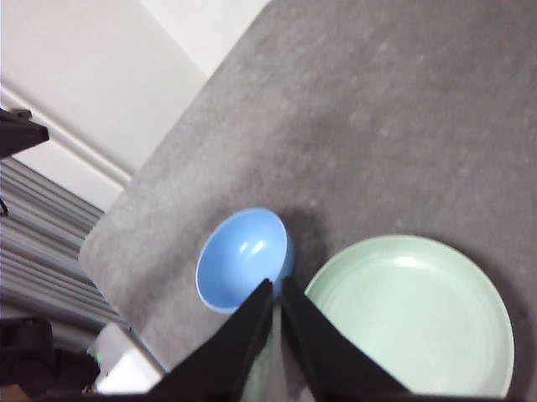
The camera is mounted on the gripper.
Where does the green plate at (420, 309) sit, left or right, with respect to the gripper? Right
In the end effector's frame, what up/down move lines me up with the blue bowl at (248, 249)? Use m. 0.179 metres down
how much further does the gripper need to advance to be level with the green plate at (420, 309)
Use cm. 19.8 centimetres
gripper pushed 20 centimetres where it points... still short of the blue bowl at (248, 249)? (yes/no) Yes
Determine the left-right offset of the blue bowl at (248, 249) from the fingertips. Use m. 0.037 metres left
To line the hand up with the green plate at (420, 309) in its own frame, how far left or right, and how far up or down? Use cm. 13.9 centimetres right, 15.8 centimetres down
